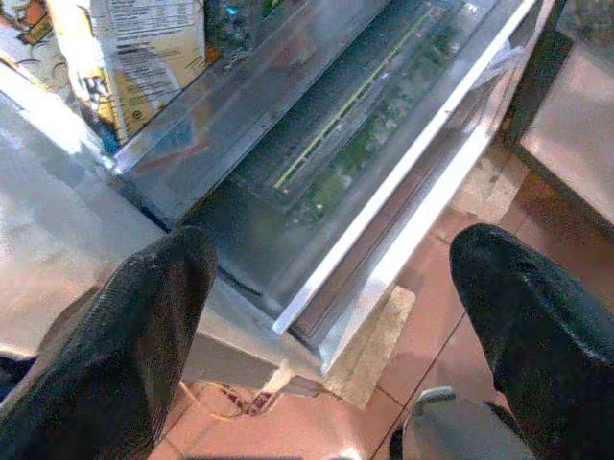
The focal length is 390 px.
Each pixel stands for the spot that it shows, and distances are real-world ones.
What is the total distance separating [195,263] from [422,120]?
0.344 meters

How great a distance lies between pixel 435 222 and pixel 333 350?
0.861 feet

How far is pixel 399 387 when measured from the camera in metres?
0.634

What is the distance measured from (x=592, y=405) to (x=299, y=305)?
10.22 inches

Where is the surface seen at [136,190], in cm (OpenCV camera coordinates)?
(-12.0, -2.7, 27.4)

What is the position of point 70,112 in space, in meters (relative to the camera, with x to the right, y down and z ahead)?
(-0.163, -0.079, 0.267)

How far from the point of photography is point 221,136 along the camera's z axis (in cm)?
31.4

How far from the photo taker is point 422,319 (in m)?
0.676

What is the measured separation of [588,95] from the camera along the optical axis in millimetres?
506

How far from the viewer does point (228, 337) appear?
0.191 m

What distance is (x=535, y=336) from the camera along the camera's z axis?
0.067 metres

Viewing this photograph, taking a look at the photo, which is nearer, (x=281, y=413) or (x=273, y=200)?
(x=273, y=200)

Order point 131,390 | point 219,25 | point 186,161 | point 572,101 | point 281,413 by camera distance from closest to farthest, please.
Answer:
point 131,390 → point 219,25 → point 186,161 → point 572,101 → point 281,413

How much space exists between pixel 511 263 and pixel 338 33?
0.359 meters

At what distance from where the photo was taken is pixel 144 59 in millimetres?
225

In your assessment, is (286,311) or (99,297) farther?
(286,311)

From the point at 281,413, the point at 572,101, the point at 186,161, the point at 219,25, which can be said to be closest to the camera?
the point at 219,25

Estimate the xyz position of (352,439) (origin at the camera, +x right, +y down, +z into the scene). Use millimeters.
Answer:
(67, 327, 610)

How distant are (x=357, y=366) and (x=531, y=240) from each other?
37.5 cm

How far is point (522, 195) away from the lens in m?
0.724

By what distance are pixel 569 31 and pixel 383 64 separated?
0.245 meters

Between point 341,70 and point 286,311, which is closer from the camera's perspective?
point 286,311

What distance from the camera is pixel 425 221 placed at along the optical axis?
0.635 metres
